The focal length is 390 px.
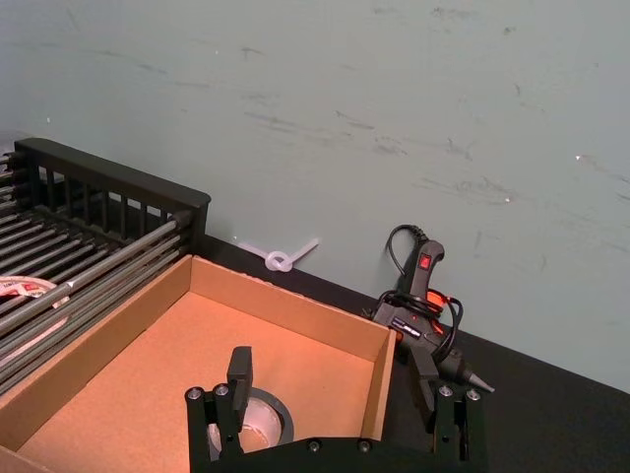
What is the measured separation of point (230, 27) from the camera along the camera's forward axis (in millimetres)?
373

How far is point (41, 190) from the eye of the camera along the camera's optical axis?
41.2cm

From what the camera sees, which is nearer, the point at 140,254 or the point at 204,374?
the point at 204,374

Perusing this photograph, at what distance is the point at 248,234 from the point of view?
0.457 metres

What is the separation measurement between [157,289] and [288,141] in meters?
0.191

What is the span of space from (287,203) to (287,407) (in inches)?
8.50

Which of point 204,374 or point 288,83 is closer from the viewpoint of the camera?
point 204,374

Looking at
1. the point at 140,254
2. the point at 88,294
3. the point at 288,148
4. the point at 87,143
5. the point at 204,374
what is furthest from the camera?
the point at 87,143

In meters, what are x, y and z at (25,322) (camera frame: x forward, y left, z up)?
(0.216, 0.165, -0.045)

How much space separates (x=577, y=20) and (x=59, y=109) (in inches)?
22.10

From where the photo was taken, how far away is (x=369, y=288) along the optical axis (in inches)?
16.88

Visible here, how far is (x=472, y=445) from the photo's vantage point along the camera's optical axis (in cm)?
13.8

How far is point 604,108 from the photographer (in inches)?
11.58

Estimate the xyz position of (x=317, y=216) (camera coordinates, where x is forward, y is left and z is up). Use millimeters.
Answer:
(417, 0, 28)

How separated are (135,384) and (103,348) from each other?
0.111 ft

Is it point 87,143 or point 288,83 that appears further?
point 87,143

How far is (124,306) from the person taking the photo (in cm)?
28.1

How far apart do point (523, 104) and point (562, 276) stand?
159mm

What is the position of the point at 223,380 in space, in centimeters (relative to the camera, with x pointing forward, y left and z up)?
(29.0, 7.0, -10.4)

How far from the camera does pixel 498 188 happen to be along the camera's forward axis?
0.343m

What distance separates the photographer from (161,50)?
40.9 centimetres

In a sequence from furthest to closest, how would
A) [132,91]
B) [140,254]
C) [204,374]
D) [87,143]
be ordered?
[87,143] > [132,91] > [140,254] > [204,374]

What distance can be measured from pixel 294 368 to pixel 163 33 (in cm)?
36.1
